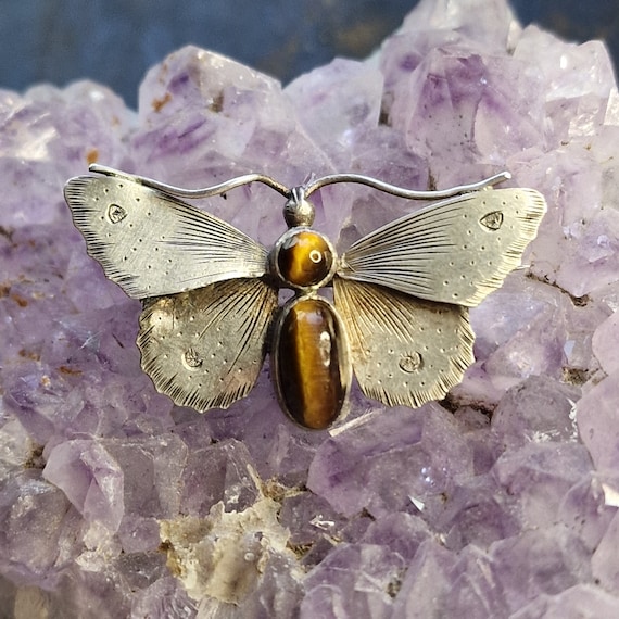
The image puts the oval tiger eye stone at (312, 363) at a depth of 12.6 cm.
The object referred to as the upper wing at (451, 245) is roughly 2.2 cm long.
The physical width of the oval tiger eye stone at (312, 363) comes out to 0.8 cm.
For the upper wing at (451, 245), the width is 1.1 cm.
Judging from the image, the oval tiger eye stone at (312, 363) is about 1.4 cm long.
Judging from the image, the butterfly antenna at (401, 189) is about 2.2 cm long.
